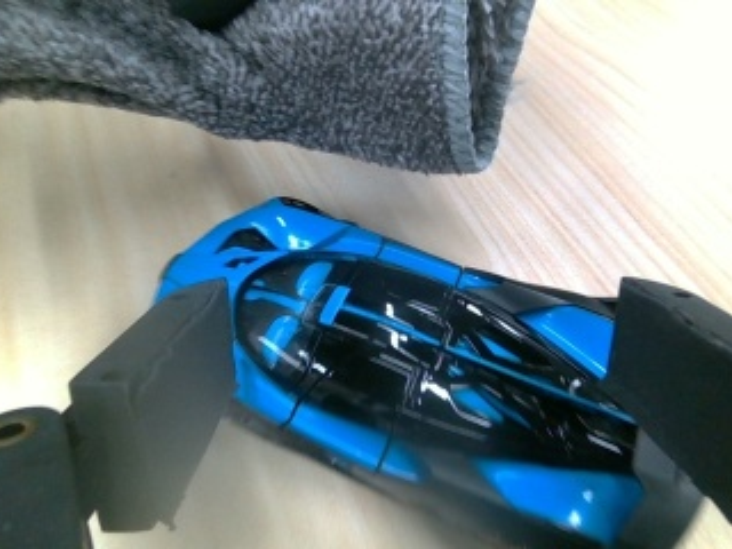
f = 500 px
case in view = no
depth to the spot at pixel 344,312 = 0.131 m
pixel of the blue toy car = 408,367
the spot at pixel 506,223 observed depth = 0.179 m
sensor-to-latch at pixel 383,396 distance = no latch in this image
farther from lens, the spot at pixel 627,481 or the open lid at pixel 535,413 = no open lid in view
